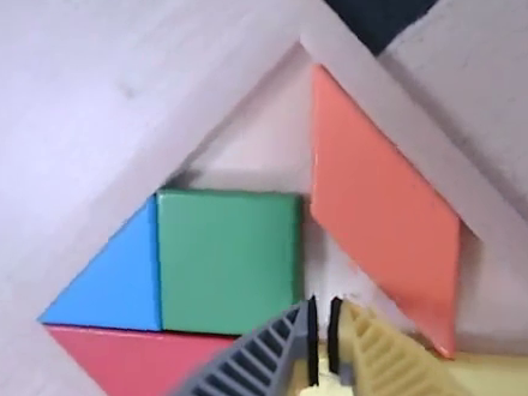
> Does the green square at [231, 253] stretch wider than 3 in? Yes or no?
no
